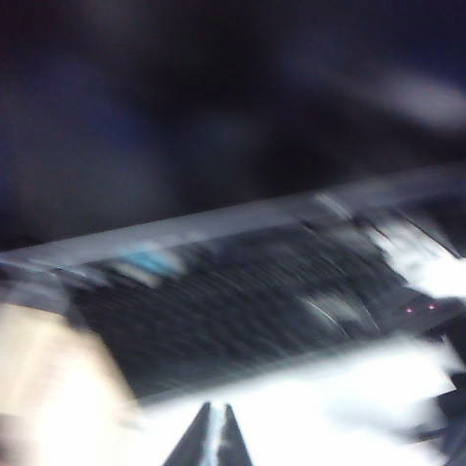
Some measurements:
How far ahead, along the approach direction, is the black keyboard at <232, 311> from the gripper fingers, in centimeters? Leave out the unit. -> 29.1
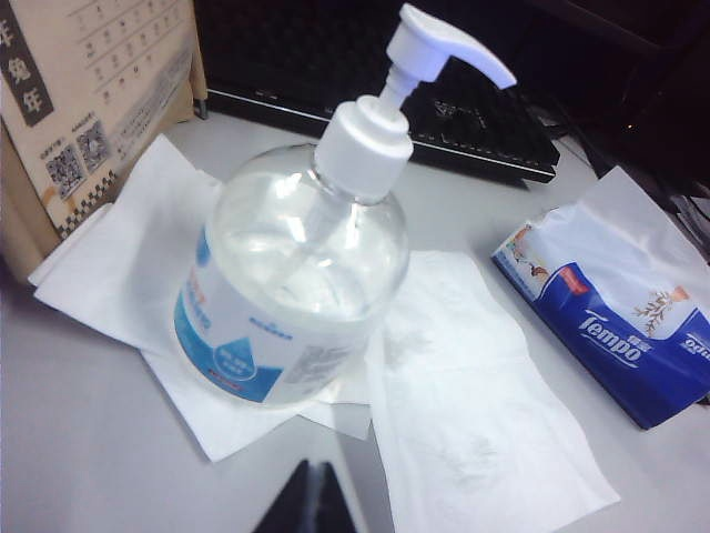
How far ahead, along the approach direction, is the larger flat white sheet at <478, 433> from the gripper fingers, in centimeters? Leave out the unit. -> 13.1
